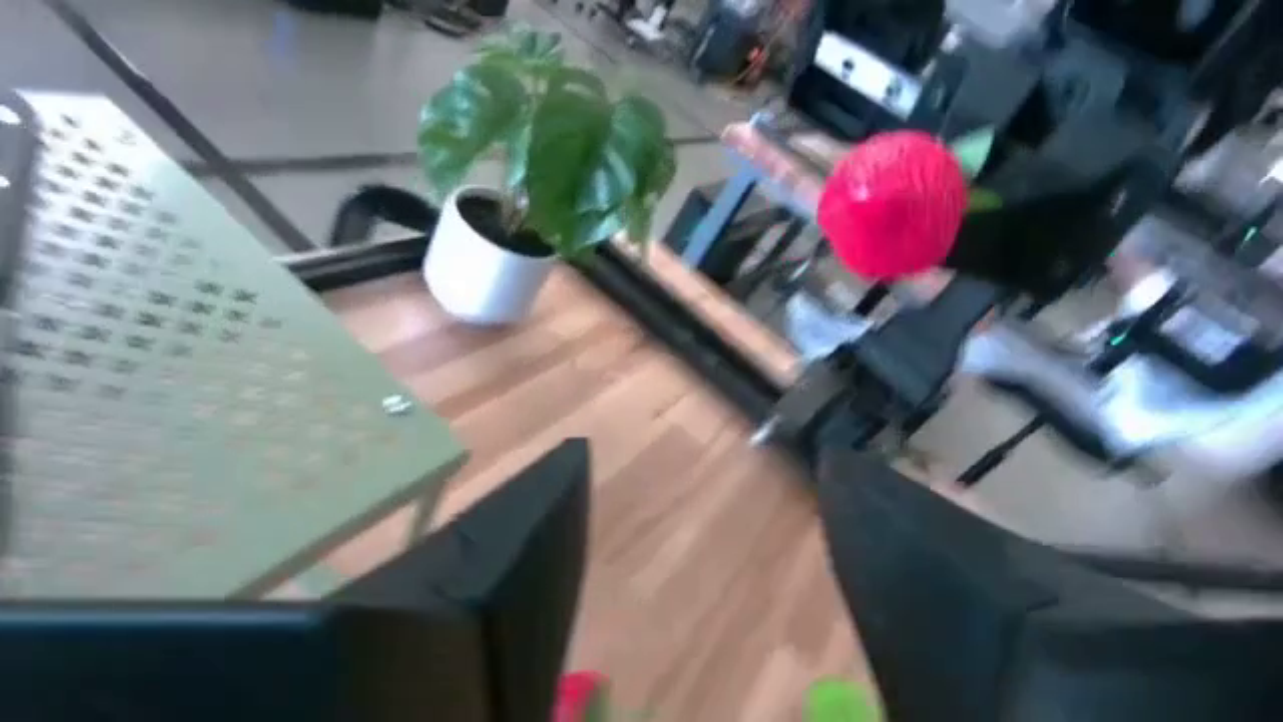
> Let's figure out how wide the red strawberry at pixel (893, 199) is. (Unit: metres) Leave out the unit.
0.029
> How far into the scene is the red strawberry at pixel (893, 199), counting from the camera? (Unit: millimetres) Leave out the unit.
133
